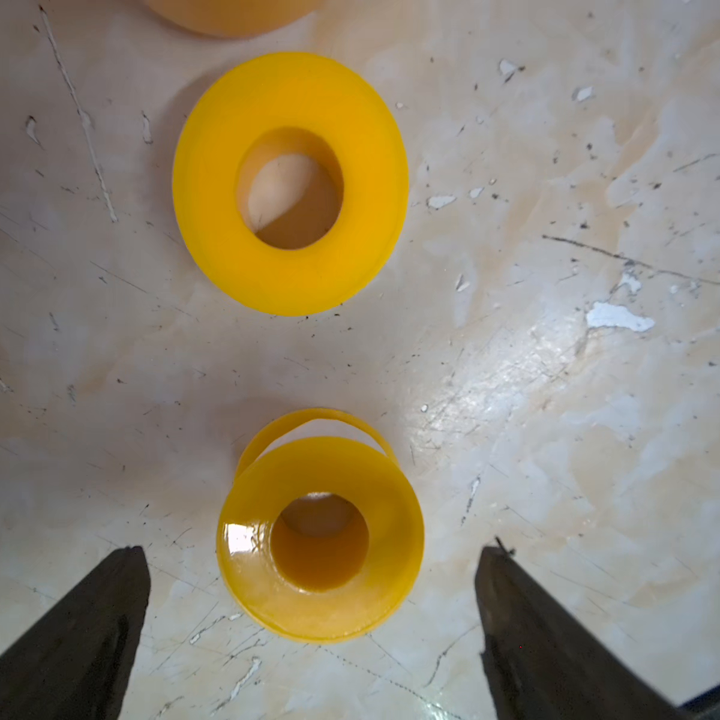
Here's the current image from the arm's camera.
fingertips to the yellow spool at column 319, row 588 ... 2 centimetres
